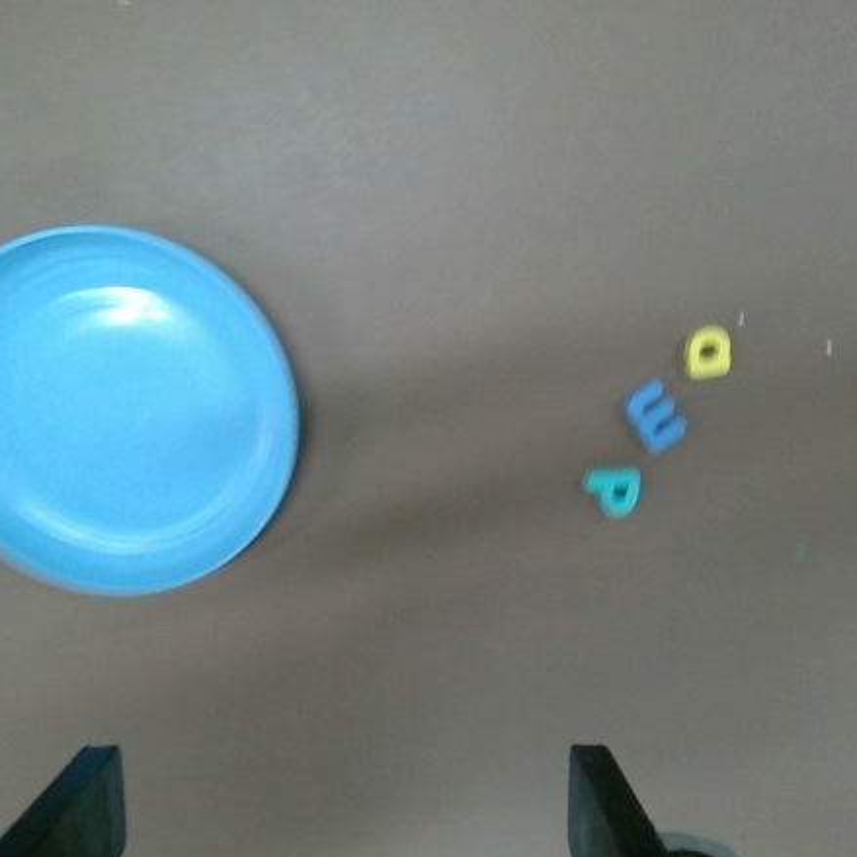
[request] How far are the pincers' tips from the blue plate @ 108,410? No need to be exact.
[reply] 31 centimetres
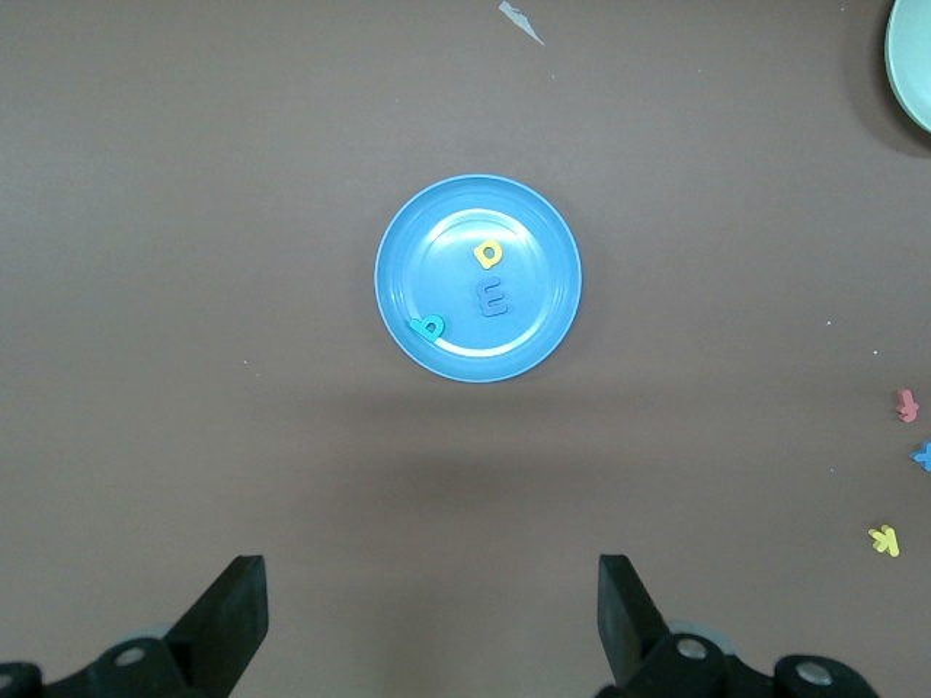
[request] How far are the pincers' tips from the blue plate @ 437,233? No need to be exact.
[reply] 43 centimetres
